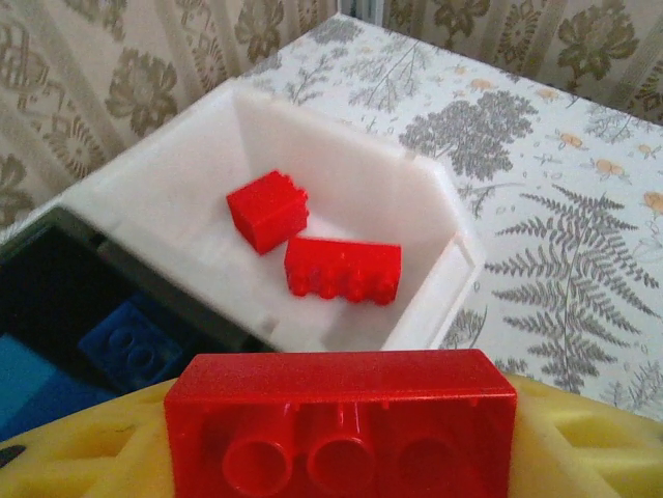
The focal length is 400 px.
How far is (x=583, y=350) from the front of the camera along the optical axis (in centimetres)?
22.4

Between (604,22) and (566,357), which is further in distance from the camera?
(604,22)

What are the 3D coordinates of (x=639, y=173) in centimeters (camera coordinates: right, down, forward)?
(23.1, -5.7, 30.3)

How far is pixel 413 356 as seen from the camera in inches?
3.35

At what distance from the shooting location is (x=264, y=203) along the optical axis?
0.244m

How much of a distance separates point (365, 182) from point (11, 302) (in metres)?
0.179

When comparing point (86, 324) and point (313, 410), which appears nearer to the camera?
point (313, 410)

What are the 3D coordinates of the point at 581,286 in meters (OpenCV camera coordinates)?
(0.153, 0.023, 0.248)

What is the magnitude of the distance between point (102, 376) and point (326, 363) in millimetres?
161

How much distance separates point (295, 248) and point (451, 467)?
16.5 cm

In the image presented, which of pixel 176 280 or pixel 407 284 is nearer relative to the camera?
pixel 176 280

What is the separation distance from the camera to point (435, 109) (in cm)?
35.1

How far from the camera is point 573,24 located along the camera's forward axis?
372 millimetres

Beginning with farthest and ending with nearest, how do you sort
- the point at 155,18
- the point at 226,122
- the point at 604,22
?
the point at 604,22, the point at 155,18, the point at 226,122

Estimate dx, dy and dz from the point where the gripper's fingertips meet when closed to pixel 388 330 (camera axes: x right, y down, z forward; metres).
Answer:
(0.029, 0.012, 0.137)

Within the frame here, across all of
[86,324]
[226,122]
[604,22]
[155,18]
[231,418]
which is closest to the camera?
[231,418]

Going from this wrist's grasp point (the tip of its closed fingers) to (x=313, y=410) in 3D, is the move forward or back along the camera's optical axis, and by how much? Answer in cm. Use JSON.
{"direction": "back", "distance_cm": 2.3}

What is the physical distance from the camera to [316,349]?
147mm

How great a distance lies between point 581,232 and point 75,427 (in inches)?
11.64

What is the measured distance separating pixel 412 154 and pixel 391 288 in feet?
0.241

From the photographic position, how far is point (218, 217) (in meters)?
0.276

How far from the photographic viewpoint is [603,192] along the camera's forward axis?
29.2 centimetres

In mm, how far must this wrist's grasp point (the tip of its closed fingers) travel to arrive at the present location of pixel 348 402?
25

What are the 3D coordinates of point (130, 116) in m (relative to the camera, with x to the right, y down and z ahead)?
(-0.171, -0.111, 0.334)

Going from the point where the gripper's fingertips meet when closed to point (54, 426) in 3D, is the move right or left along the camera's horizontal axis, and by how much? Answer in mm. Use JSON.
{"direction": "left", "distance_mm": 51}

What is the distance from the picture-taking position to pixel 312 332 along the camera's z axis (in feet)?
0.756

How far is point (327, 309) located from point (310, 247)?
0.040 meters
